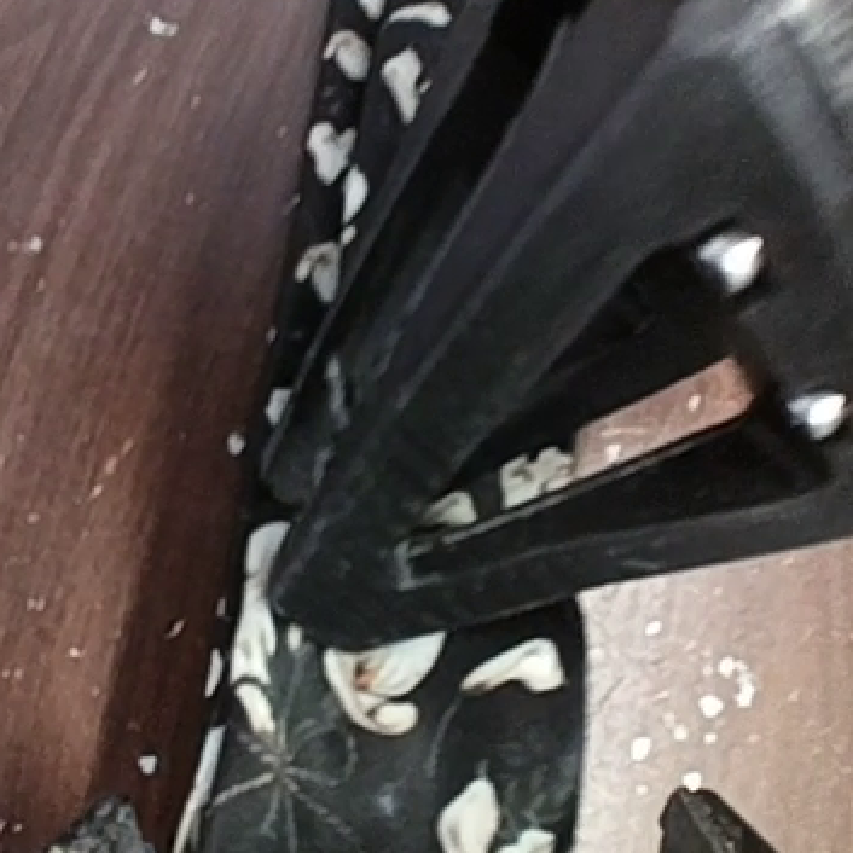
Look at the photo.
jaw tip to the fabric at (378, 827) distance: 1cm
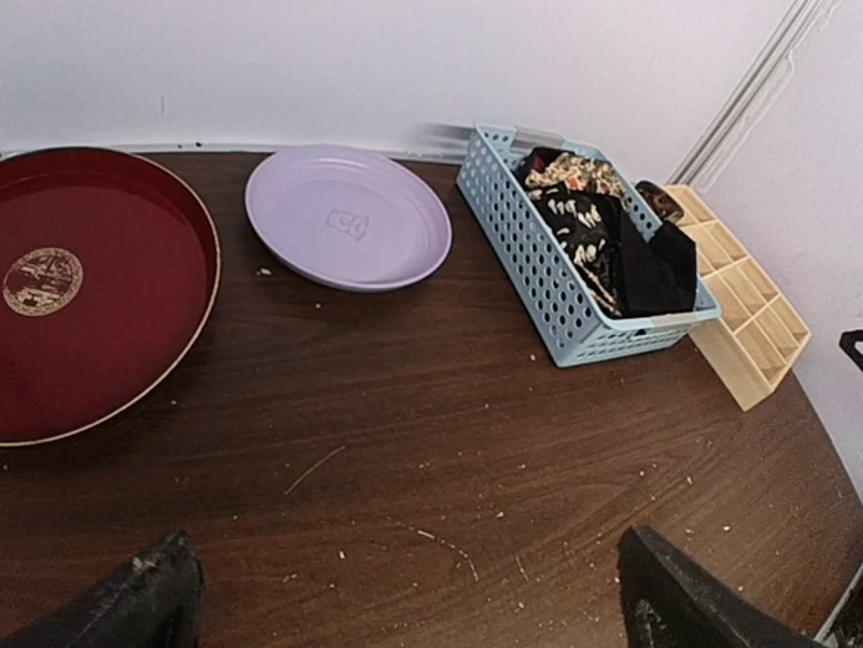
jaw tip to the basket at (579, 334) distance: 36cm
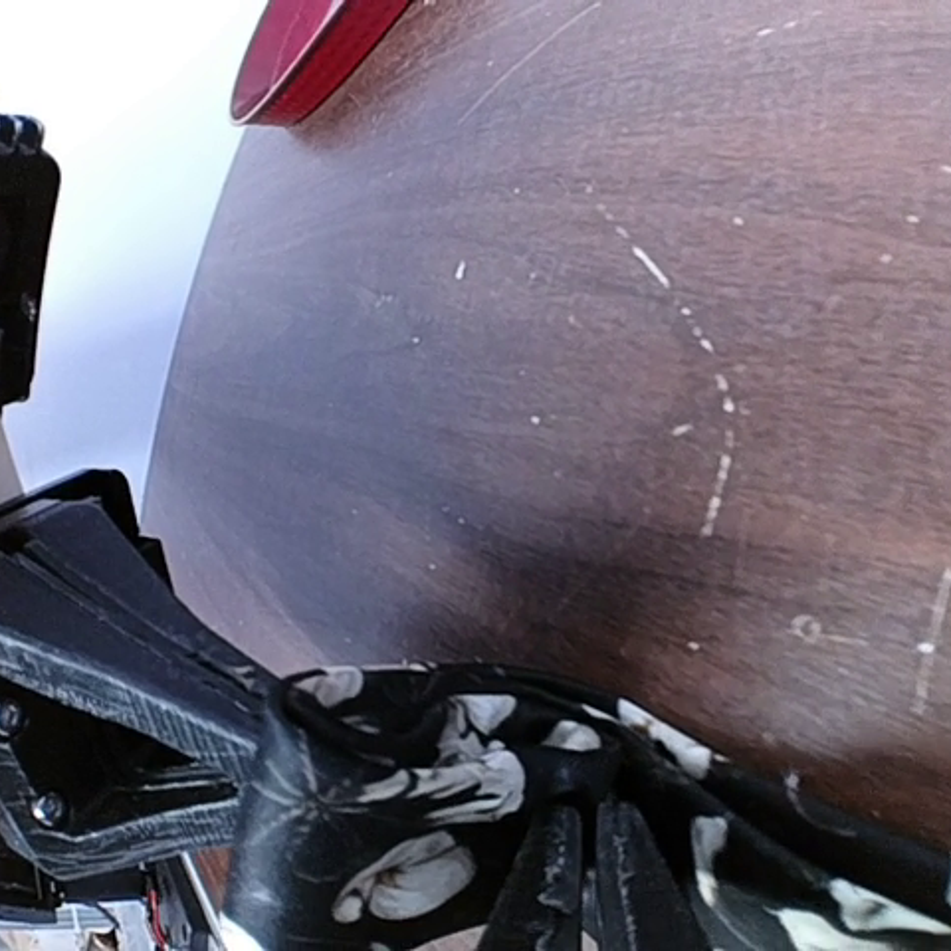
jaw tip to the fabric at (424, 803) distance: 3cm
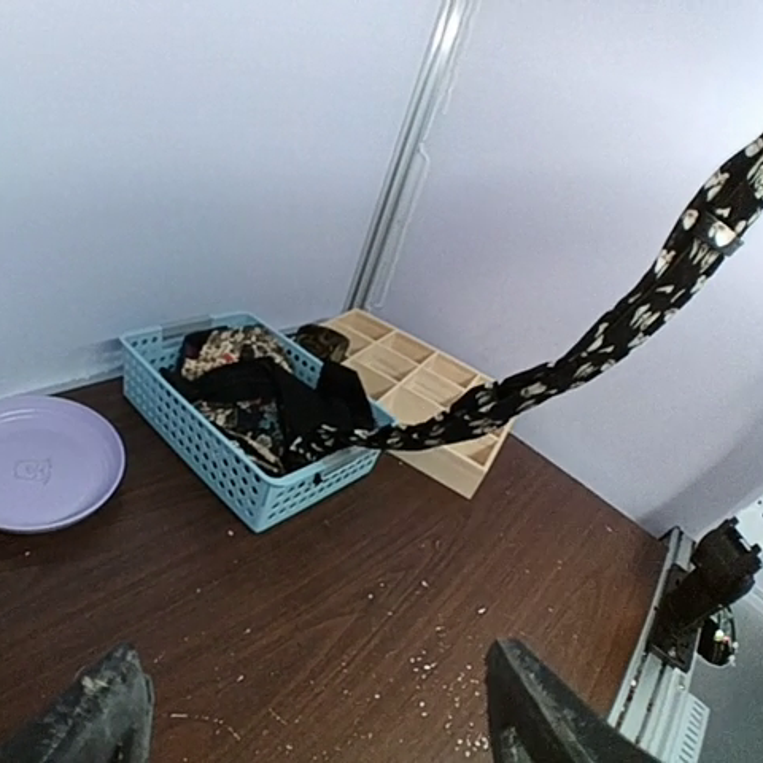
jaw tip to the basket at (263, 499) distance: 41cm
